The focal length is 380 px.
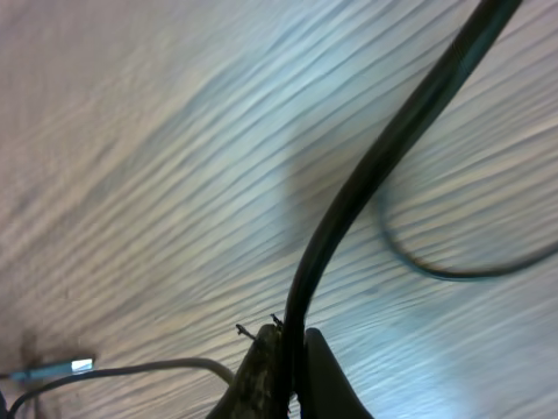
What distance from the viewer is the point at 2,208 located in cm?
26.9

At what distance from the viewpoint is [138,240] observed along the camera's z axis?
26.0cm

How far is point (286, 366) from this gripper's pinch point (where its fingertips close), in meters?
0.019

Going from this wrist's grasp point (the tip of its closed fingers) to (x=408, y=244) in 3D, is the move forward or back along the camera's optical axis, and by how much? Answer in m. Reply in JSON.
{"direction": "forward", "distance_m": 0.140}

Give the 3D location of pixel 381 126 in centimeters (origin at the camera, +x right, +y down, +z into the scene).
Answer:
(6.2, -5.0, 22.2)

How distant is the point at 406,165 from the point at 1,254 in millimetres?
285

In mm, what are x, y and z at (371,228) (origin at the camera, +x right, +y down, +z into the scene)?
(59, 12, 236)

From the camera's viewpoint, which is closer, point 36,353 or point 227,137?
point 227,137

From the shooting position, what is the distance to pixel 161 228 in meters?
0.256

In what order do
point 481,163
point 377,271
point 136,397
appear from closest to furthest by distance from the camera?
point 481,163, point 377,271, point 136,397

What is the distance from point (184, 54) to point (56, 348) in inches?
9.12

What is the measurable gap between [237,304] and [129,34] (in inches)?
7.25

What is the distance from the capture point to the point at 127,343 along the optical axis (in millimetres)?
279

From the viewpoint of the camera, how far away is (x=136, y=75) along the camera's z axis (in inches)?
9.34

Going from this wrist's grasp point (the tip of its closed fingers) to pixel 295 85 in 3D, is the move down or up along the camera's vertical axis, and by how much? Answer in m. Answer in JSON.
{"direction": "up", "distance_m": 0.108}

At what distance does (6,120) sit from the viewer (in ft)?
0.838

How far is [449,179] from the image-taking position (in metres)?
0.223

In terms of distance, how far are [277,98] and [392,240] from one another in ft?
0.372

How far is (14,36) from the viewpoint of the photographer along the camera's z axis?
24.3 cm

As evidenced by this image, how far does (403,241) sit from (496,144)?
79 millimetres

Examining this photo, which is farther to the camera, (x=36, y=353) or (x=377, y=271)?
(x=36, y=353)

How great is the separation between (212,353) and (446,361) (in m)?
0.162

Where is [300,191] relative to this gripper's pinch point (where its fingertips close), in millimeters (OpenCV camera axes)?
(9, -46, 143)

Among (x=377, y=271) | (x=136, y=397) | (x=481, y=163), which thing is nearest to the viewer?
(x=481, y=163)

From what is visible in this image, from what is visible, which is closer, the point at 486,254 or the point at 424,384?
the point at 486,254

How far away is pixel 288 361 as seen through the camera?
7.9 centimetres

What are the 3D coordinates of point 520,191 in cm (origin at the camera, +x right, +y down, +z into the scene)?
(14.6, -1.1, 21.8)
